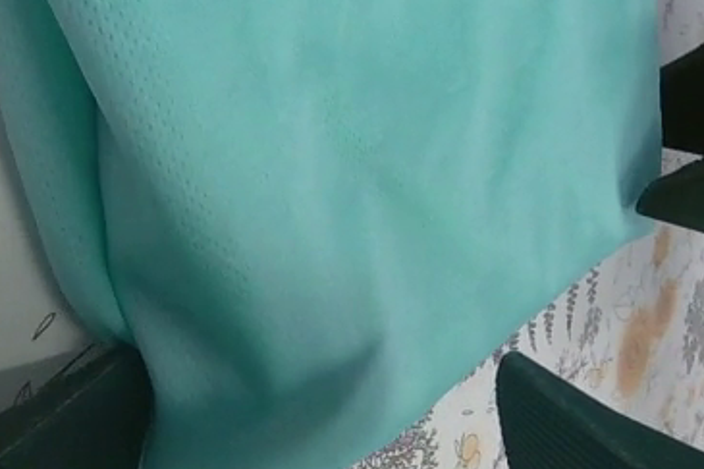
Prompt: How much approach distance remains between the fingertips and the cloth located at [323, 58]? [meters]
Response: 0.05 m

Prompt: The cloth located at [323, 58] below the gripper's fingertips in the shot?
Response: no

